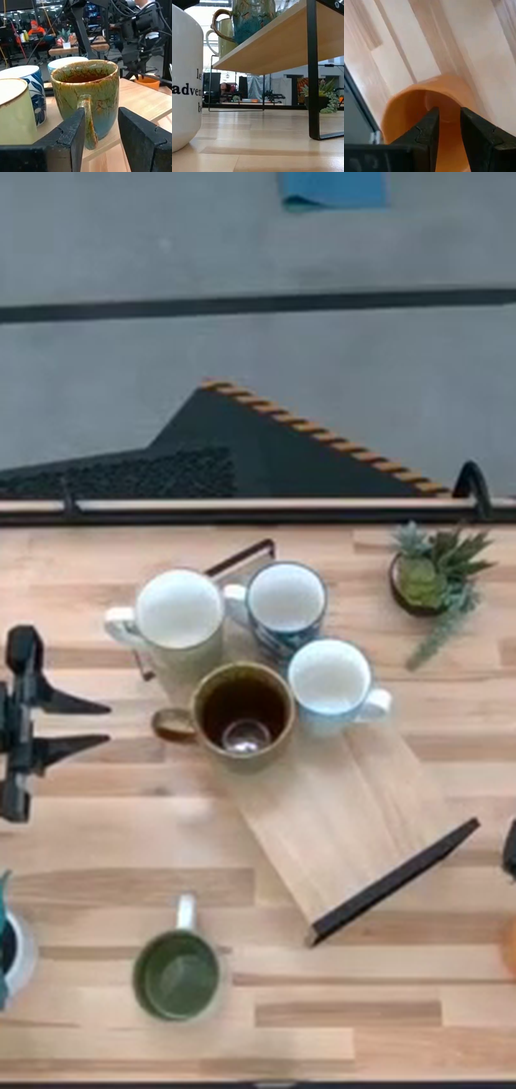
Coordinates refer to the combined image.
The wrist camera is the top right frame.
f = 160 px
How far away does the point at (x=395, y=64) sit from the point where this was shot (mm)? Leave out the unit. -> 223
What's the camera depth reading for the point at (x=402, y=12) (mm)? Leave out the unit. -> 202
Tell me if the point at (x=484, y=144) is nearer to the camera than 200 mm. Answer yes or no. -> yes
Depth to the point at (x=507, y=62), please. Use mm. Leave out the unit. -> 177
